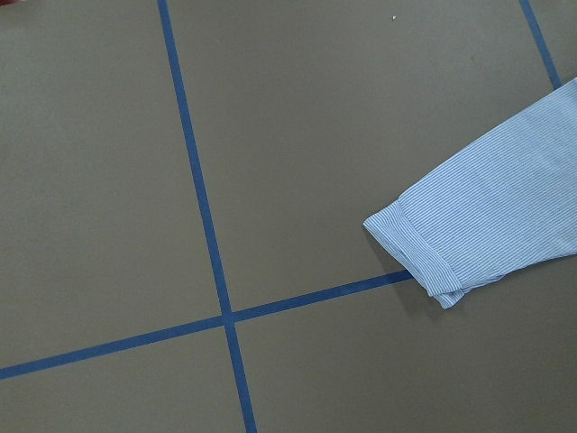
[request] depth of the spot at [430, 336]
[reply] That's 40.9 centimetres.
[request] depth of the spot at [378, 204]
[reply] That's 43.2 centimetres.
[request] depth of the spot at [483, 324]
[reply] That's 41.1 centimetres.
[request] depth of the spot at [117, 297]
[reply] That's 41.6 centimetres.
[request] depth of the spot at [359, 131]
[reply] That's 44.6 centimetres.
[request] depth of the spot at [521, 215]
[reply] That's 42.7 centimetres.
